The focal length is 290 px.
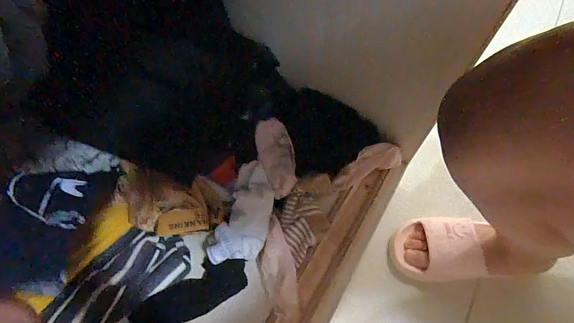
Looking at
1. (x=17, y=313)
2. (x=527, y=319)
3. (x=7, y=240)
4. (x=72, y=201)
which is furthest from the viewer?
(x=527, y=319)

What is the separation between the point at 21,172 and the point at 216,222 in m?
0.26

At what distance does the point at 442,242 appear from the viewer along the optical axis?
0.50 metres

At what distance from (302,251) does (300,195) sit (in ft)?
0.27

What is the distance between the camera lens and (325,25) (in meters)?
0.43

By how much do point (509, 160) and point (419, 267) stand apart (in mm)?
308

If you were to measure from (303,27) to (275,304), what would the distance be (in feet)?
1.29

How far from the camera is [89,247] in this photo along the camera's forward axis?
403 mm

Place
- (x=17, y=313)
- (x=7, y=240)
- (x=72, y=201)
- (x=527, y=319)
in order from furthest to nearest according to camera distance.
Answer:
(x=527, y=319) → (x=72, y=201) → (x=7, y=240) → (x=17, y=313)

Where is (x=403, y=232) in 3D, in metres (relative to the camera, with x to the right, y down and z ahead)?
(0.214, 0.131, 0.546)

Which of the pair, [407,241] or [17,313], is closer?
[17,313]

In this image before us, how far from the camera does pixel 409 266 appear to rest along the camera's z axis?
51.7cm

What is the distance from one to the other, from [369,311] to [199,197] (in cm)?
34.6

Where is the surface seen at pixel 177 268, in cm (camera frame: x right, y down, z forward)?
(-16.2, 15.8, 42.9)

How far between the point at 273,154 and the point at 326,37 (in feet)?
0.65

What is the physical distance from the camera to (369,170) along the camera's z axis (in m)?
0.48

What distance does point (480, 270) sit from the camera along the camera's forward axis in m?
0.48

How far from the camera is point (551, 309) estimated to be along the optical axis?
509 millimetres

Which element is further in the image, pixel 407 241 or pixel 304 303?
pixel 407 241

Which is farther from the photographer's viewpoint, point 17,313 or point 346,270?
point 346,270

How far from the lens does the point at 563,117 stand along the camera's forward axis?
234 millimetres

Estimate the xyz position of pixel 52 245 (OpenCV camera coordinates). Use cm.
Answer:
(-31.1, 11.1, 37.9)

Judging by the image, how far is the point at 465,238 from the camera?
0.49 meters
